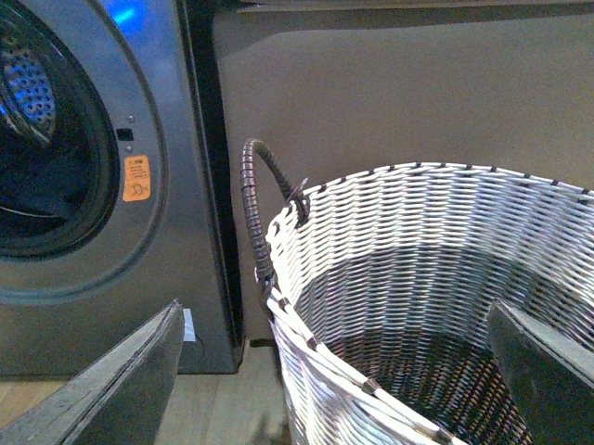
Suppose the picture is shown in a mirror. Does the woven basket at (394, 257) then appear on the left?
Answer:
Yes
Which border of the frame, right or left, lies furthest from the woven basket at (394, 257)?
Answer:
Left
